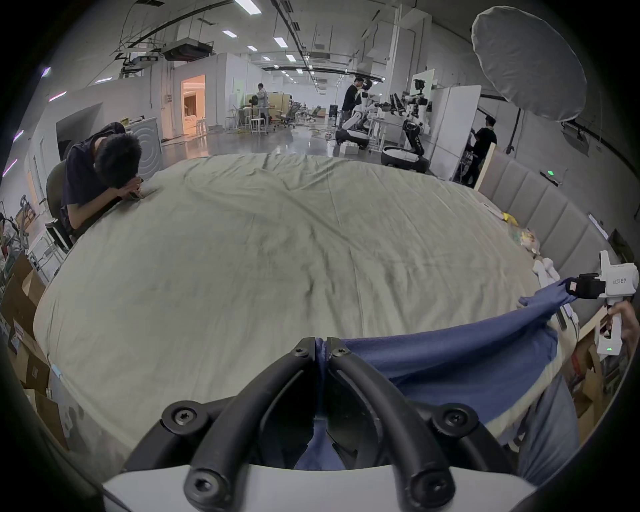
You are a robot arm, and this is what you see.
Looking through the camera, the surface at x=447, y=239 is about 461 mm away.
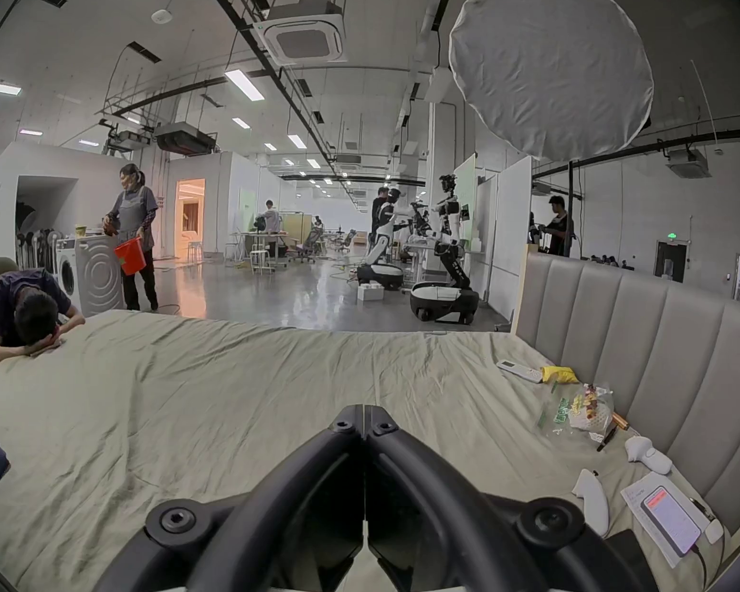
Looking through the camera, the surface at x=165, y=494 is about 255 mm away.
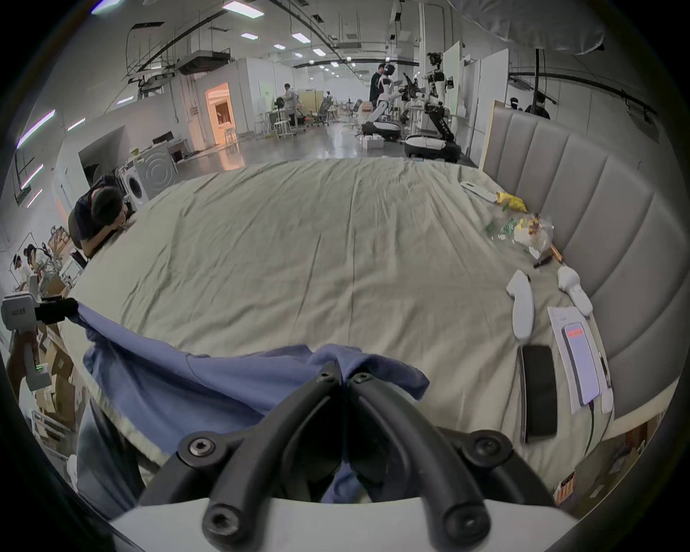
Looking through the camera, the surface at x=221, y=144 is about 5063 mm away.
